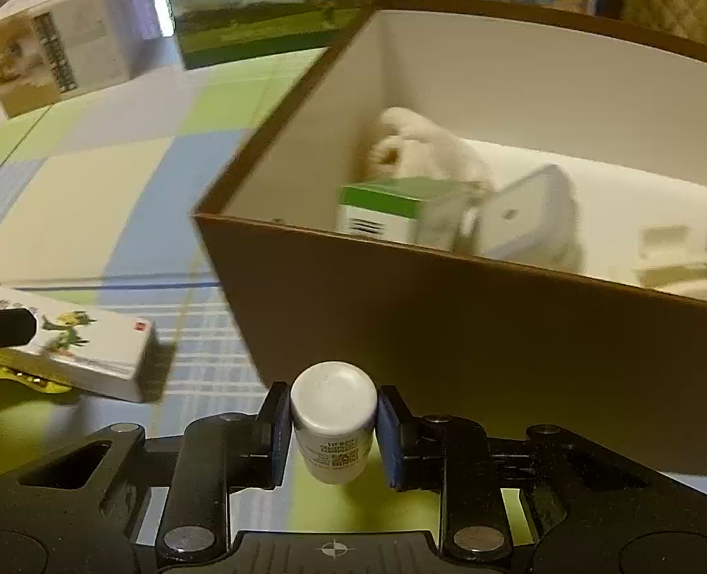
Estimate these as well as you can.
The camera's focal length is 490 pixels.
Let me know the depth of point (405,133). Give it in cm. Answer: Looks like 28.4 cm.
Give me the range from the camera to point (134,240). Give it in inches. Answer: Roughly 12.9 in from the viewpoint.
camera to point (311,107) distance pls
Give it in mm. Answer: That's 232 mm.
